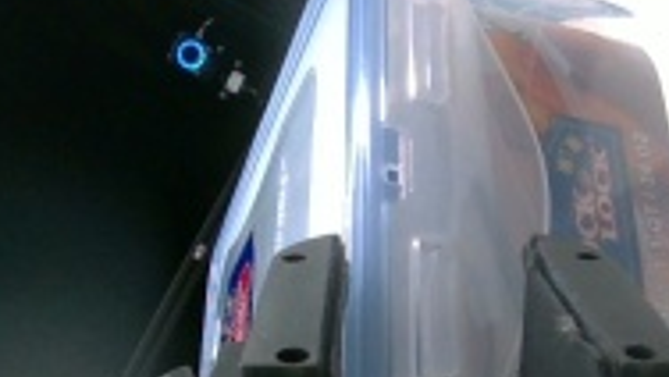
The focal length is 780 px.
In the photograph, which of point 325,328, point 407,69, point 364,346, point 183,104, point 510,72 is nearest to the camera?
point 325,328

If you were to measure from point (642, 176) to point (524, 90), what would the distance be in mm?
32

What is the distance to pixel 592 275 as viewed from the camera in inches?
3.61

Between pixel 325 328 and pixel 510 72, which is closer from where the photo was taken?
pixel 325 328

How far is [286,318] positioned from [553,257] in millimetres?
37

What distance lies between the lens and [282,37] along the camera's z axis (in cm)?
168.2

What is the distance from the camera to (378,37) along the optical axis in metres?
0.147

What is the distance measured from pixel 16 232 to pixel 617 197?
56.16 inches

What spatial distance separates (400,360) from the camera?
0.105m

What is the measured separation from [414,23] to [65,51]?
160.0 centimetres

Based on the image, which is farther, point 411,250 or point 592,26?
point 592,26

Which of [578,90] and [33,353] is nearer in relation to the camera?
[578,90]

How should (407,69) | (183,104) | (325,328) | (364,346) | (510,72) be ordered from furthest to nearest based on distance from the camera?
(183,104)
(510,72)
(407,69)
(364,346)
(325,328)

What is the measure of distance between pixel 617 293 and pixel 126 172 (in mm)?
1532

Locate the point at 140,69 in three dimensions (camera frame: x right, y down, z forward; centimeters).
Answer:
(-40.4, -24.7, 167.0)

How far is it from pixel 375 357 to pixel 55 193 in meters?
1.481

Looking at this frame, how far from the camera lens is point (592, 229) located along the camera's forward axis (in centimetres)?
15.1

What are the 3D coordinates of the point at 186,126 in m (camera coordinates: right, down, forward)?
(-0.304, -0.126, 1.643)

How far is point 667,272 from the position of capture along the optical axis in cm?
15.3

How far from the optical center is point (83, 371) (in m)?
1.335

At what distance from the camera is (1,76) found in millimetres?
1567

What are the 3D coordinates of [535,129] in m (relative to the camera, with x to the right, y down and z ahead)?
(0.042, -0.012, 0.161)

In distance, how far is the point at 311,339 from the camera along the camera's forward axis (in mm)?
80
